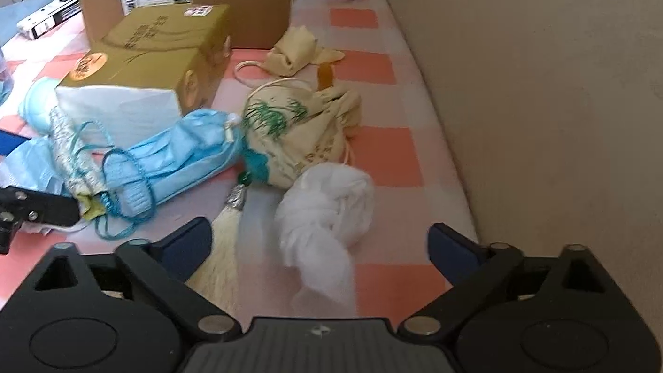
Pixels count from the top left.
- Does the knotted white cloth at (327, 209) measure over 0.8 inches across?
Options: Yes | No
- Yes
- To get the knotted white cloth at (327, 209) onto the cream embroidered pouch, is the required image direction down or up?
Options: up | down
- up
